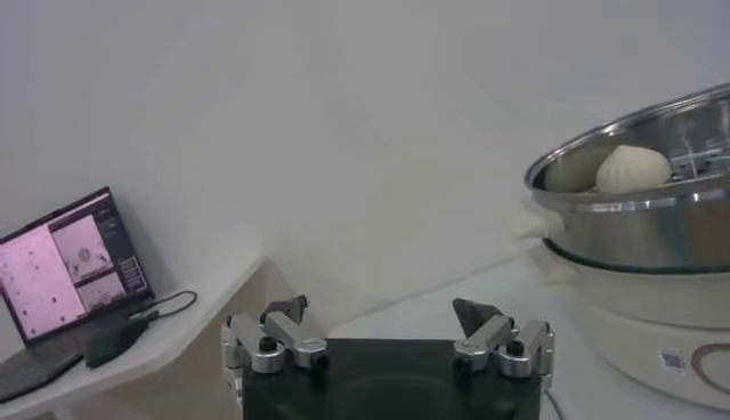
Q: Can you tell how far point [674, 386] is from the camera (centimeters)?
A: 34.7 cm
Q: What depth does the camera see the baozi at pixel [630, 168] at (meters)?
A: 0.450 m
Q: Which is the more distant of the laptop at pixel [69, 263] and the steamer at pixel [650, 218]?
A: the laptop
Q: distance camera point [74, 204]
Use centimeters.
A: 82.9 cm
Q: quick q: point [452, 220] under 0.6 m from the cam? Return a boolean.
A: false
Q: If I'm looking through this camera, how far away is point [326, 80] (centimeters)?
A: 71.1 cm
